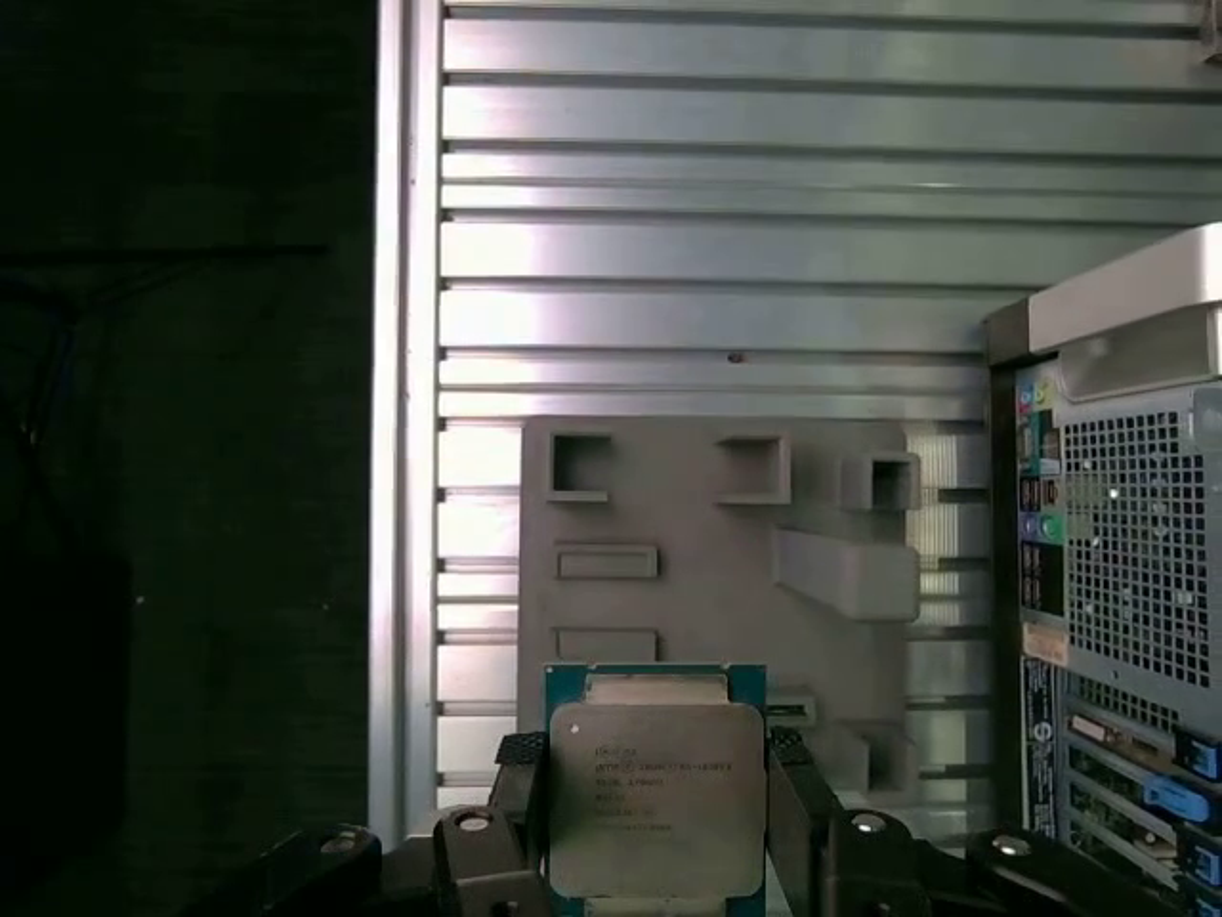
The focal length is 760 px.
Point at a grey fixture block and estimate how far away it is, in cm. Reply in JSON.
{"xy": [863, 581], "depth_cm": 28.7}
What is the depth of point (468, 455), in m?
0.429
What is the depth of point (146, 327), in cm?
125.0
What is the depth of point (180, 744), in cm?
123.1
